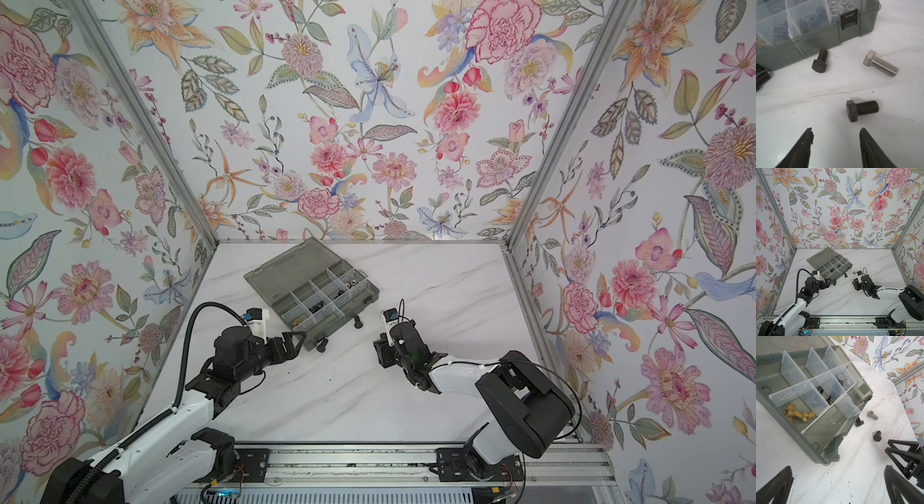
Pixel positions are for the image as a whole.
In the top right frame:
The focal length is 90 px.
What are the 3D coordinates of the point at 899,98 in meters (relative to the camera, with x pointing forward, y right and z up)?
(0.140, 0.084, -0.019)

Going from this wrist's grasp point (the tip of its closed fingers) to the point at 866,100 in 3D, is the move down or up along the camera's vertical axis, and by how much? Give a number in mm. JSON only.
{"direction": "up", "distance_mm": 23}

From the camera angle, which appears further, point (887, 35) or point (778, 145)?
point (887, 35)

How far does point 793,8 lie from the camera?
0.516ft

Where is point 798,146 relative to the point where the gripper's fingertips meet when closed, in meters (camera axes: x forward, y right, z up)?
(-0.027, -0.024, 0.003)

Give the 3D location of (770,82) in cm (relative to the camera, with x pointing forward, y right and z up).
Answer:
(18.2, -14.1, 0.3)

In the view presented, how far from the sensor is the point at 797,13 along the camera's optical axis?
165 mm

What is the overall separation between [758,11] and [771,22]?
7.1cm

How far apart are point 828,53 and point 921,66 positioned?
6.10 inches

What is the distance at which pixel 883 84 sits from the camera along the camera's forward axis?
0.150m

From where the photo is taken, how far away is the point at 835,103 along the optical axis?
0.150m

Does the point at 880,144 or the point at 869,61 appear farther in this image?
the point at 869,61

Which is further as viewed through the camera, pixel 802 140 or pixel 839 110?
pixel 839 110

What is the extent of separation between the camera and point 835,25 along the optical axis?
0.144 metres

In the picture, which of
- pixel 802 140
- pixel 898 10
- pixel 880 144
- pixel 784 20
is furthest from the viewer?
pixel 898 10

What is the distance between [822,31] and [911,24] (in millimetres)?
170

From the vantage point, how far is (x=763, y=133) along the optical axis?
0.148 meters

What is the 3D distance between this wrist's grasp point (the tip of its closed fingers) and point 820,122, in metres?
0.052

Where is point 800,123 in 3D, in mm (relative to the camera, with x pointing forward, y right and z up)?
(146, -62, -57)

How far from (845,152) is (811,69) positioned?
0.136 m

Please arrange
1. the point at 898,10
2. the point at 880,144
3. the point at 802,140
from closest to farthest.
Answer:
the point at 802,140 → the point at 880,144 → the point at 898,10

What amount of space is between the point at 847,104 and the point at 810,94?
0.225 feet

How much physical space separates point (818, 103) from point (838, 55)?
0.305 feet

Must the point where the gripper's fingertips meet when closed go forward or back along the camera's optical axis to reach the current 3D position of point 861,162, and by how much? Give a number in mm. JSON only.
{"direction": "forward", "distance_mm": 24}

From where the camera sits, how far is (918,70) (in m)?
0.150

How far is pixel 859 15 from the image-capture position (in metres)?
0.144

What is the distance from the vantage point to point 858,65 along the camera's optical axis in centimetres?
16.7
